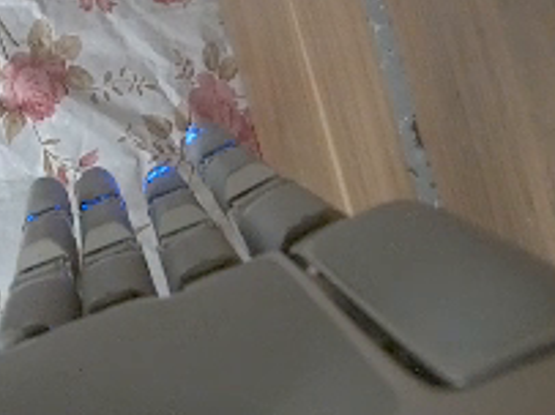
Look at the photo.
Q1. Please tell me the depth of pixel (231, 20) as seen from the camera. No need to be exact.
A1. around 49 cm

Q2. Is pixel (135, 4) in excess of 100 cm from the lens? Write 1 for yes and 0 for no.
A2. 0

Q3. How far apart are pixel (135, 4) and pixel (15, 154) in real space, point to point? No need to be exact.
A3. around 15 cm

